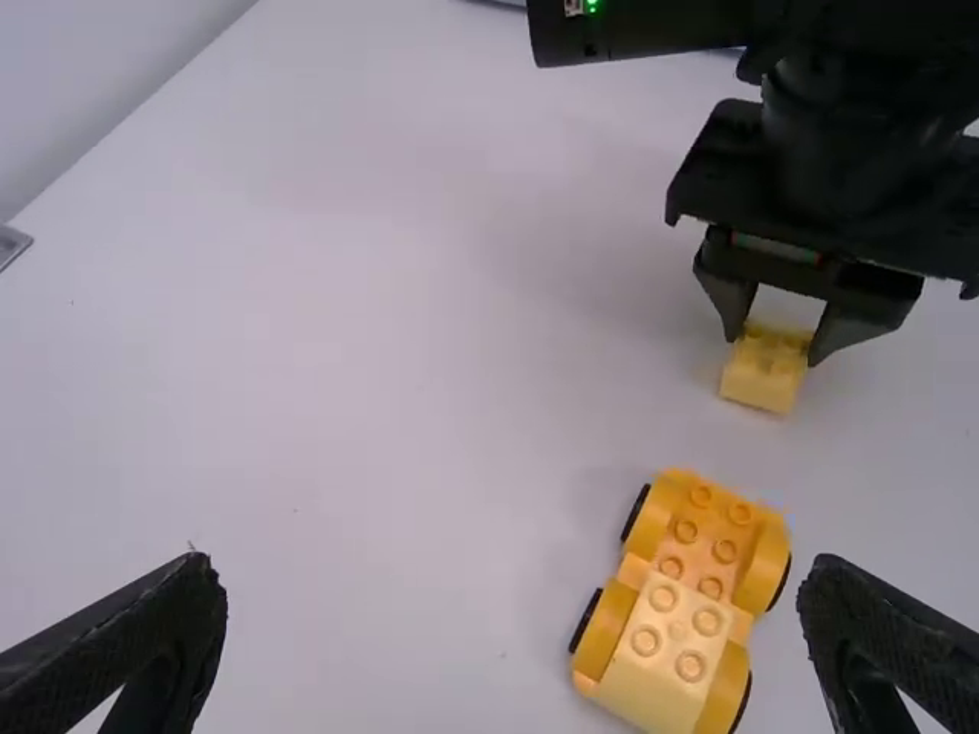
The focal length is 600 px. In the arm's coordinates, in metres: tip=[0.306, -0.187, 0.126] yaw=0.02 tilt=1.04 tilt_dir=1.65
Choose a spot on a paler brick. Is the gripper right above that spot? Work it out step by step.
Paler brick: at (660, 653)
Spot straight below the gripper: (553, 689)
Offset right in the picture ≈ 0.038 m
Offset up in the picture ≈ 0.006 m
Picture right, in the arm's axes = (cos(yaw), sin(yaw)) = (cos(0.02), sin(0.02)) = (1.000, 0.020)
Picture up, in the arm's axes = (-sin(yaw), cos(yaw)) = (-0.020, 1.000)
Move = offset right × picture right + offset up × picture up = 0.038 × (1.000, 0.020) + 0.006 × (-0.020, 1.000) = (0.038, 0.007) m
New position = tip + move = (0.306, -0.187) + (0.038, 0.007) = (0.344, -0.180) m
Length of the move = √(0.038² + 0.007²) = 0.039 m
Lined up (within 0.02 m)? 0.039 ≥ 0.02, so no
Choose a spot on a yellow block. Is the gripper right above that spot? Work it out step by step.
Yellow block: at (762, 379)
Spot straight below the gripper: (553, 689)
Offset right in the picture ≈ 0.101 m
Offset up in the picture ≈ 0.120 m
Picture right, in the arm's axes = (cos(yaw), sin(yaw)) = (cos(0.02), sin(0.02)) = (1.000, 0.020)
Picture up, in the arm's axes = (-sin(yaw), cos(yaw)) = (-0.020, 1.000)
Move = offset right × picture right + offset up × picture up = 0.101 × (1.000, 0.020) + 0.120 × (-0.020, 1.000) = (0.099, 0.122) m
New position = tip + move = (0.306, -0.187) + (0.099, 0.122) = (0.405, -0.065) m
Length of the move = √(0.099² + 0.122²) = 0.157 m
Lined up (within 0.02 m)? 0.157 ≥ 0.02, so no
